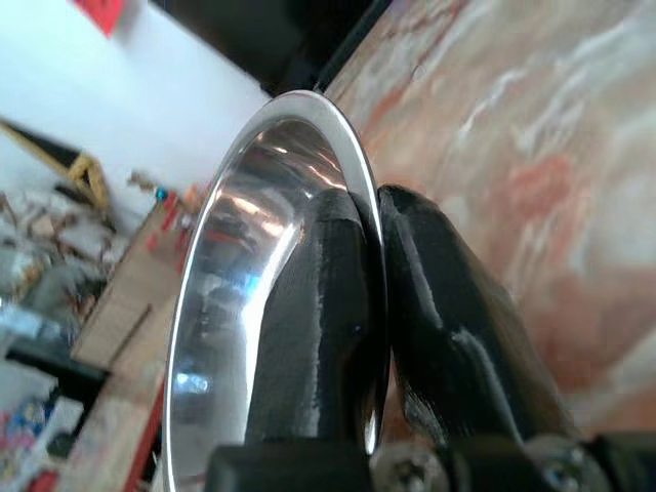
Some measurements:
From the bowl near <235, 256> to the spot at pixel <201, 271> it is 2.1 cm.
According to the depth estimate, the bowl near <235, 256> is 20.8 cm from the camera.
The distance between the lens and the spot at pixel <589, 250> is 15.4 cm.
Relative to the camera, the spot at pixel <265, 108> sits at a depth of 15.4 cm.
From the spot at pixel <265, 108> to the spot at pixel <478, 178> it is 14.3 cm.
